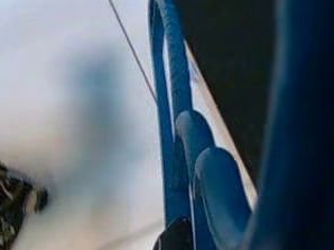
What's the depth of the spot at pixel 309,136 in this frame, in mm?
approx. 65 mm
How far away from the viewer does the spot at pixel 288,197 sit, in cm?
approx. 6.7 cm
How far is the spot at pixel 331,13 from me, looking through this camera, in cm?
approx. 6.6 cm
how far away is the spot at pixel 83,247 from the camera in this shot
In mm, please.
approx. 681 mm
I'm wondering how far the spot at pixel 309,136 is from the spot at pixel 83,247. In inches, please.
approx. 26.0 in
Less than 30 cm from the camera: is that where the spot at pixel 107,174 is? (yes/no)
no
